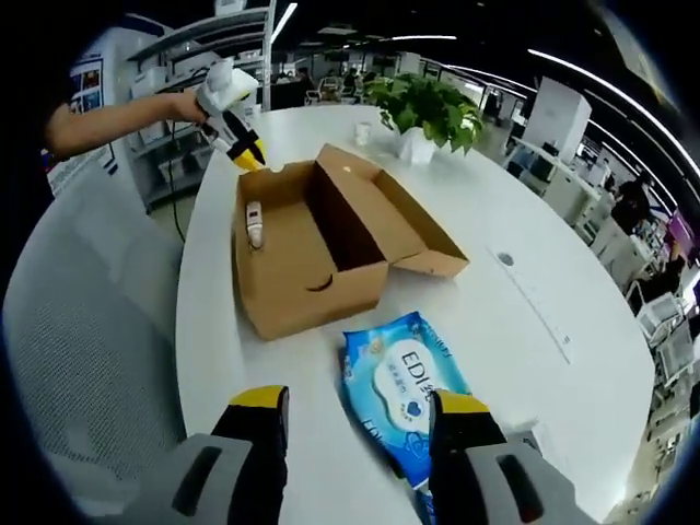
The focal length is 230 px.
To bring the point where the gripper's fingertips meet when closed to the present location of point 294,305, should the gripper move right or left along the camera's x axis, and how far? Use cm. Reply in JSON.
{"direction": "left", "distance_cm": 7.7}

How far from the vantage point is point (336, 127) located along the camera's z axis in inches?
34.40

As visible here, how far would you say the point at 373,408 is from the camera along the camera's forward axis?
0.200 m

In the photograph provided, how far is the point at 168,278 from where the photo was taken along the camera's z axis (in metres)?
0.299

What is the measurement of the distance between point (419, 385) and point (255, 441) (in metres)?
0.187

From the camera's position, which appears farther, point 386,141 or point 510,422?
point 386,141

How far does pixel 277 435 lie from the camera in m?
0.069

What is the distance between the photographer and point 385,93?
505mm

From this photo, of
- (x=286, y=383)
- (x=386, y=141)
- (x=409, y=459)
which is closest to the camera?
(x=409, y=459)

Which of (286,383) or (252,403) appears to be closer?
(252,403)

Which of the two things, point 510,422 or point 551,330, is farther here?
point 551,330

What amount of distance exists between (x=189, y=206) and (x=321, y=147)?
1.907m

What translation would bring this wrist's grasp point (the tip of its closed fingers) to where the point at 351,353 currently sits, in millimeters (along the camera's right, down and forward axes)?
(-19, 19, 101)

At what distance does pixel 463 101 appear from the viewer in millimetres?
447

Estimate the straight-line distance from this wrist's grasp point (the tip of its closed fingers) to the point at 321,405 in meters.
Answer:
0.134

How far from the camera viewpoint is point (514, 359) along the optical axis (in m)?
0.272

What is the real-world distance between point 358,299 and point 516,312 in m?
0.279

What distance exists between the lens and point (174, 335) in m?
0.251

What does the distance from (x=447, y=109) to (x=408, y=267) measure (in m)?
0.531

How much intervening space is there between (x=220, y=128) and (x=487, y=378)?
51.5cm

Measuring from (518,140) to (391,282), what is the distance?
3.681 m

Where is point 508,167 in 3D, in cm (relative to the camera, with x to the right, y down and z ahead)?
(241.3, -184.9, 285.8)

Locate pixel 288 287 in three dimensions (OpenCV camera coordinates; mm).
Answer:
(-99, 8, 313)

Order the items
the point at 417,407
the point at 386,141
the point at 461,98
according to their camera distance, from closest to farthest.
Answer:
the point at 417,407
the point at 461,98
the point at 386,141

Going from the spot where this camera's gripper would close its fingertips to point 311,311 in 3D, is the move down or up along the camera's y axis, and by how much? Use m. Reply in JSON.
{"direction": "up", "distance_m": 0.023}

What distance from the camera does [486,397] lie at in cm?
23.7

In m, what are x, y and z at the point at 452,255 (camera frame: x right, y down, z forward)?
(0.147, -0.041, 0.345)
